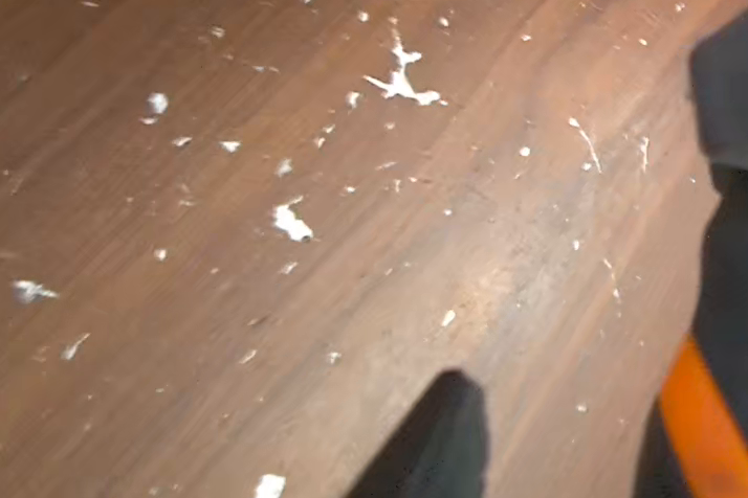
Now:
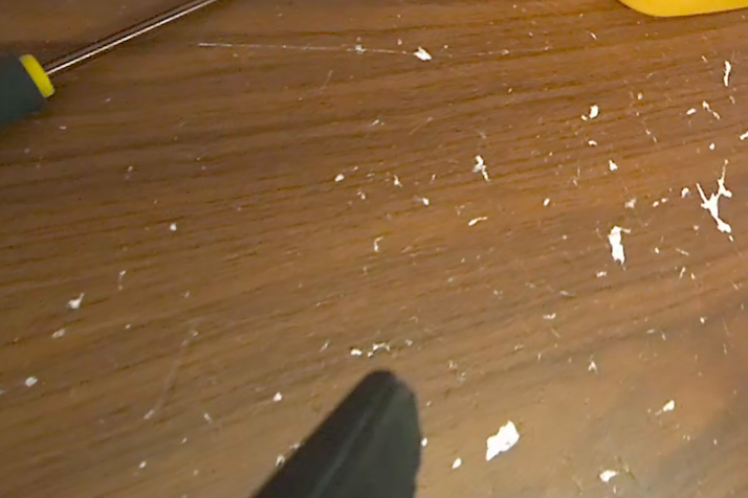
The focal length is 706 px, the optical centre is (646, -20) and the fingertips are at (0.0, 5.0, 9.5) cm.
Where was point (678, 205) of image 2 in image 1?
[352, 120]
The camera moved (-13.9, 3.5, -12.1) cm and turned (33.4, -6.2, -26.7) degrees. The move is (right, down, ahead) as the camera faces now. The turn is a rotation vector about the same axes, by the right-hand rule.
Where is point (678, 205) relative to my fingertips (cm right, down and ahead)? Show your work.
Same point in image 1: (352, 120)
Lens distortion: small
Without the rotation = (352, 120) rotated by (-33.4, 6.2, 26.7) degrees = (226, 437)
Disparity in x = 226 - 678 = -452 px
Pixels from centre = 226 - 646 = -420 px
Depth = (focal length · move right - pixels from centre · move ahead) / disparity = (706 · (-13.9) - (-420) · (-12.1)) / (-452) = (-9813.4 - 5082) / (-452) = -14895.4 / (-452) = 33.0 cm
Right of the camera ≈ 1.5 cm
Down from the camera ≈ 9.8 cm
Offset = (right, down, depth) - fingertips = (1.5, 9.8, 33.0) - (0.0, 5.0, 9.5) = (1.5, 4.8, 23.5) cm
Between the fingers? no
